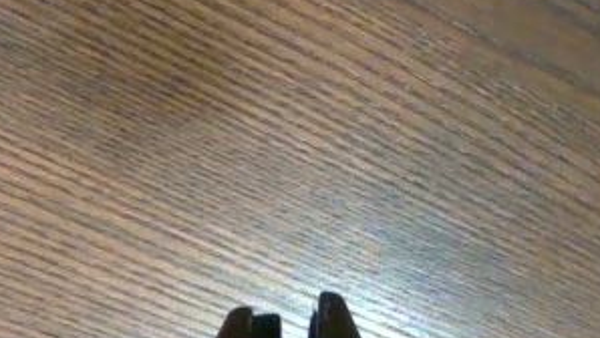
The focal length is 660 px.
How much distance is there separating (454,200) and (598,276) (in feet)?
0.139

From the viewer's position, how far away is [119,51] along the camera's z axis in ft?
0.357

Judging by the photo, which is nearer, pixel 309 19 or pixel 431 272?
pixel 309 19

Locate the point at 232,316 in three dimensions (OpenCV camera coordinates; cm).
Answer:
(-0.9, 2.0, 9.1)

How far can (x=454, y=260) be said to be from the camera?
0.459 feet

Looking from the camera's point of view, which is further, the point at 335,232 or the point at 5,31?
the point at 335,232

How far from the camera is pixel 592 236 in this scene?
145mm

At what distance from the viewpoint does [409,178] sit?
0.130 meters

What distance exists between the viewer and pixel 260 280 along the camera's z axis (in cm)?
13.2

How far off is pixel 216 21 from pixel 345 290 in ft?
0.201

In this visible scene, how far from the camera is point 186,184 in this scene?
0.395 feet

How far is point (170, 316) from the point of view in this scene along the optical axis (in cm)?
13.0

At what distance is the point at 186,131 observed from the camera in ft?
0.383

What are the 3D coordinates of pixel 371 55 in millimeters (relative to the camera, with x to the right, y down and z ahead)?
(13, -21, 119)

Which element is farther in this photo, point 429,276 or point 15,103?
point 429,276

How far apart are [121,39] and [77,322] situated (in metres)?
0.056

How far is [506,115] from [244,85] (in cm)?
5.2

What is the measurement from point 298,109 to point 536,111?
0.158 feet

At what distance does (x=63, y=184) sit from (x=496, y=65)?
83 mm

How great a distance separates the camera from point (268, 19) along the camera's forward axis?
0.369 feet

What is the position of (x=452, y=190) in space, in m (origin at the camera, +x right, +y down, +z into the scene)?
(0.030, 0.004, 0.133)
